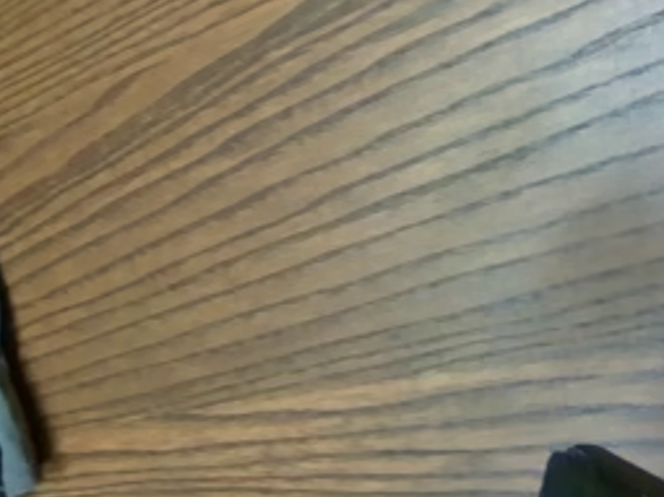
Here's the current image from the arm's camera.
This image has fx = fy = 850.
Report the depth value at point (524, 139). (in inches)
9.5in.
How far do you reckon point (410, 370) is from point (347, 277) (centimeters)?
3.3cm.
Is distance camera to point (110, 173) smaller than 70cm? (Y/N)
Y.
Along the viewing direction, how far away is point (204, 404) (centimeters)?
29.5cm.
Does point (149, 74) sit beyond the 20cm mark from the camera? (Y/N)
Y.
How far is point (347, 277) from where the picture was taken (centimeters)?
26.7cm.
